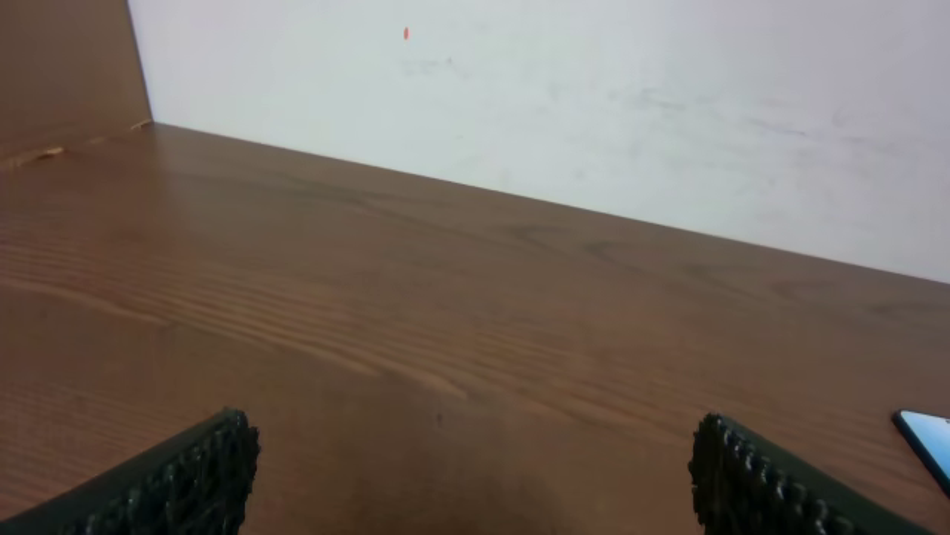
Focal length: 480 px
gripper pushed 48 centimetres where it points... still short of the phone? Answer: Nope.
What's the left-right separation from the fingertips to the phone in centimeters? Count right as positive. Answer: 32.5
